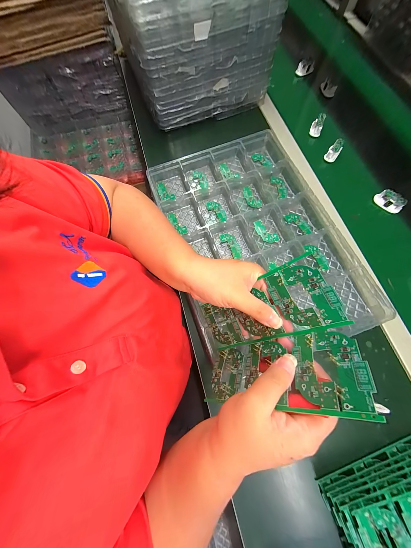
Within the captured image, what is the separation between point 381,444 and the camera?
0.946 ft

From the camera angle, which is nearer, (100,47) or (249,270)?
(249,270)

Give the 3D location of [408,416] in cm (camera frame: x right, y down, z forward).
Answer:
(33.5, 23.4, 29.4)

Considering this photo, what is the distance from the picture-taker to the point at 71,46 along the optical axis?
0.602m

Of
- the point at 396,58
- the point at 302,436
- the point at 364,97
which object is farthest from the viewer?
the point at 364,97

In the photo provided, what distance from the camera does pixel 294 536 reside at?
272mm

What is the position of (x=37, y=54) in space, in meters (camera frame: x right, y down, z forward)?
(-0.542, -0.710, 0.578)

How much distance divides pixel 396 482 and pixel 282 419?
0.913 feet

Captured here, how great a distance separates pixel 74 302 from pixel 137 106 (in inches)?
30.93

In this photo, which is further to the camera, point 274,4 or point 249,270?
point 274,4

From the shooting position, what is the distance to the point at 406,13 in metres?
0.493

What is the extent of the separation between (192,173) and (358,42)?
0.876m

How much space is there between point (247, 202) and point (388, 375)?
41.9cm

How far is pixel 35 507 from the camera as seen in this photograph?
0.118m

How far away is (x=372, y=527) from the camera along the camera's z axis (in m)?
0.219

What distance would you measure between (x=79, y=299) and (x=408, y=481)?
0.474m

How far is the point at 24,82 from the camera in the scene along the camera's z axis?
2.150 ft

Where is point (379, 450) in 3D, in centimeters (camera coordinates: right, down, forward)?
(27.5, 28.0, 28.3)

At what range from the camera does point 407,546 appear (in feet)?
0.700

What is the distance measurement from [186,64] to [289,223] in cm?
39.9

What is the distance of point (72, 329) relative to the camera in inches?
6.30

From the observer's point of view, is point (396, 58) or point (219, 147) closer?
point (219, 147)

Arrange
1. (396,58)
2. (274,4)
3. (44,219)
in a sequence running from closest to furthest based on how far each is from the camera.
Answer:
(44,219)
(274,4)
(396,58)
